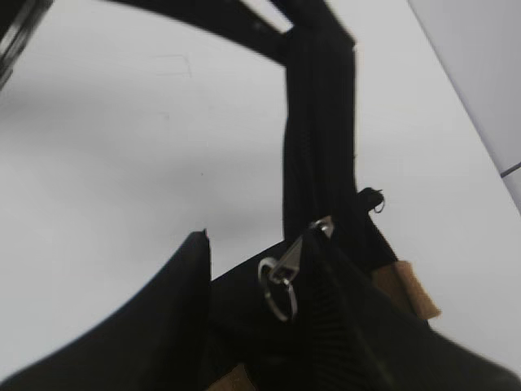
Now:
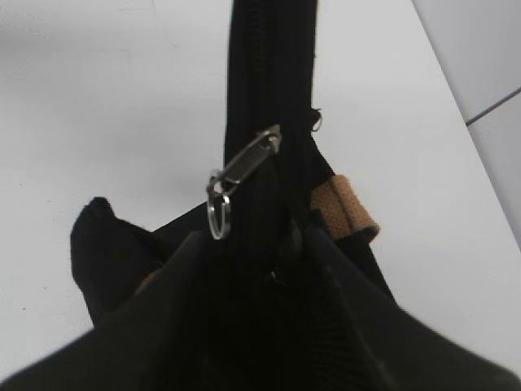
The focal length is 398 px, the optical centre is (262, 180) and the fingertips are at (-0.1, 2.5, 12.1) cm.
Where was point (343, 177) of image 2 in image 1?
[406, 264]
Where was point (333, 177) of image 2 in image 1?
[396, 262]
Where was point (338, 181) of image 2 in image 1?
[401, 267]
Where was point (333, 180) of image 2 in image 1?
[396, 266]
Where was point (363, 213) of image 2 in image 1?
[427, 303]
